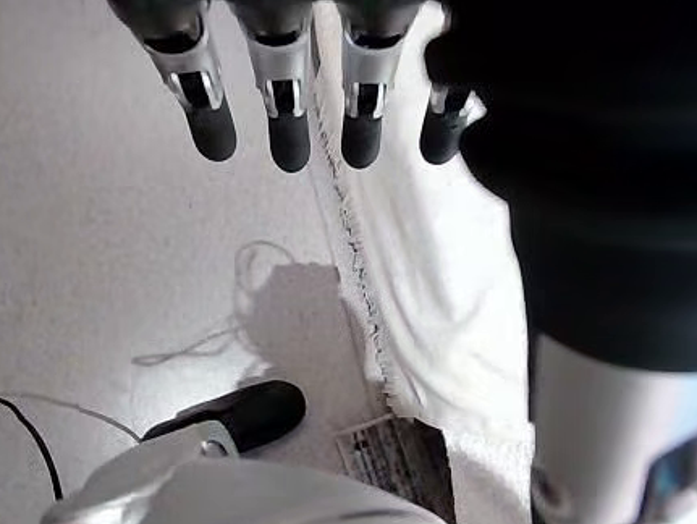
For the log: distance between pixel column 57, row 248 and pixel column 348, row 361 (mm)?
390 mm
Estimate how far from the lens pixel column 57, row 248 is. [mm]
597 mm
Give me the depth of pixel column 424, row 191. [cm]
49.3 cm
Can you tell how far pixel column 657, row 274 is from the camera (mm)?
65 mm
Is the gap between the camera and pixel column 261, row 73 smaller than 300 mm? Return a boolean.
True
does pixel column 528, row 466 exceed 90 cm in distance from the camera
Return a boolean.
False
